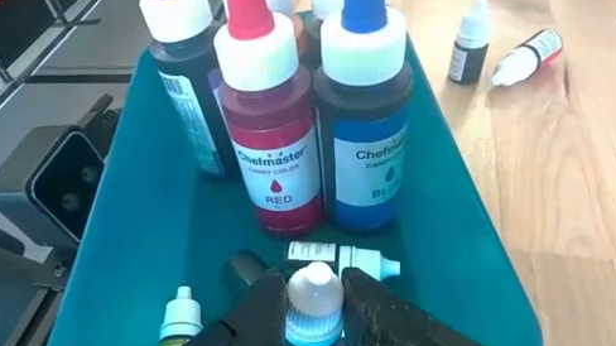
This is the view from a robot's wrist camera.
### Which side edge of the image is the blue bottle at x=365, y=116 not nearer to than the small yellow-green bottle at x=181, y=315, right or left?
Left

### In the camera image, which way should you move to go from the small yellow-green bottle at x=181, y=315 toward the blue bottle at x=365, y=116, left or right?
Right

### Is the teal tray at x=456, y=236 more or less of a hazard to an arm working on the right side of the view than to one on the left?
More

